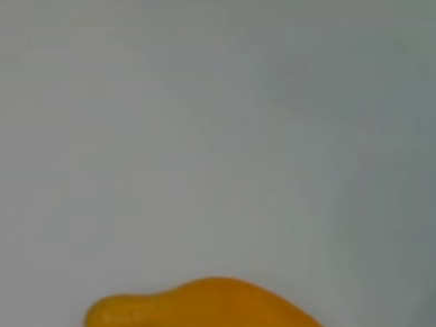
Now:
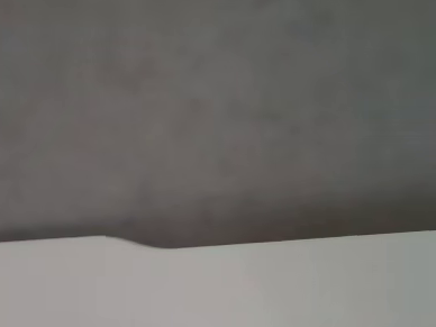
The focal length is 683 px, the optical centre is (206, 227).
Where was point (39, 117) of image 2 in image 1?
out of view
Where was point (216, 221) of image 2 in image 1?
out of view
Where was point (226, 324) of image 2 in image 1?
[66, 14]
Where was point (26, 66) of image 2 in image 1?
out of view
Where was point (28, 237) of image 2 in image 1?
out of view
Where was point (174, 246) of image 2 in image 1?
out of view
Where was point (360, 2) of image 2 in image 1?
out of view
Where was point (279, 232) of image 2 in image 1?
out of view
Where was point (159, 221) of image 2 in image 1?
out of view
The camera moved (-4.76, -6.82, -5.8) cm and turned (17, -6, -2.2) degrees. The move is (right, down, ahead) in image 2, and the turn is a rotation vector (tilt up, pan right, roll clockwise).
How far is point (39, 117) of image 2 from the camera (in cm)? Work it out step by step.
In image 1: out of view, so can't triangulate
Depth by eye ~ 49.5 cm
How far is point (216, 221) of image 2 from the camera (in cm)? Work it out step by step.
In image 1: out of view, so can't triangulate
Depth by eye ~ 57.0 cm
